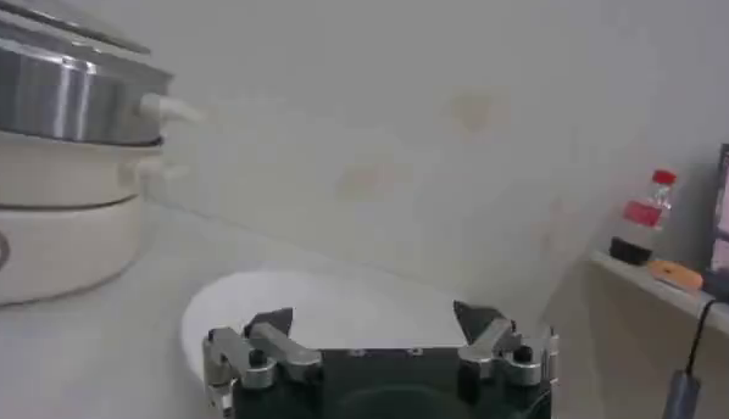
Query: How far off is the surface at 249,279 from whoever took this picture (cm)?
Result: roughly 45.6 cm
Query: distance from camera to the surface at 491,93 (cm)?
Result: roughly 67.6 cm
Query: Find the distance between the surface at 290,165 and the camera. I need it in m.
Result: roughly 0.685 m
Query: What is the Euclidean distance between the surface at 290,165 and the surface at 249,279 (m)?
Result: roughly 0.278 m
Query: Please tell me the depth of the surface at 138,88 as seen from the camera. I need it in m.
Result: roughly 0.351 m
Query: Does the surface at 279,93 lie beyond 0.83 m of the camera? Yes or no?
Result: no
